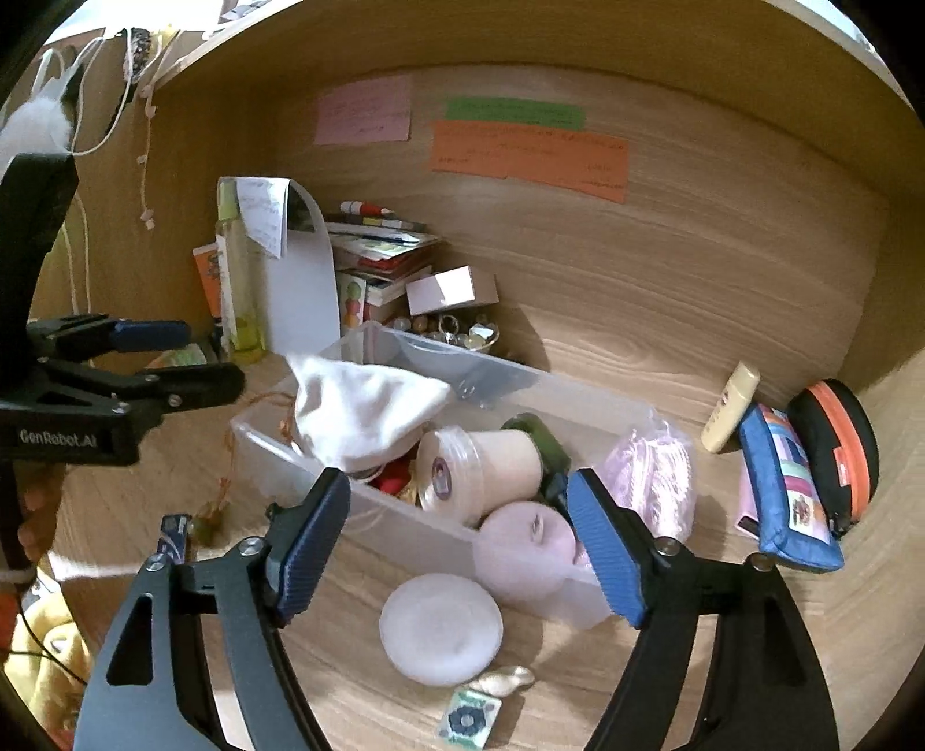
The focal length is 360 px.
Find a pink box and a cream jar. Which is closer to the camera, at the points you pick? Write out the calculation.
Pink box: pixel (451, 289), depth ~ 32.8 cm
Cream jar: pixel (480, 468), depth ~ 20.7 cm
Comparison: 20.7 < 32.8
Closer to the camera: cream jar
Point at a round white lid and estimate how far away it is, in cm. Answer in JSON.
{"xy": [441, 628], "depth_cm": 14.9}
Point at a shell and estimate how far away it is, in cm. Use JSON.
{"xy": [506, 679], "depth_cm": 13.7}
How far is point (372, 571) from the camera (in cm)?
20.2
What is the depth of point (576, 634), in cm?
17.1
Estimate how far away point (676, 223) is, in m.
0.268
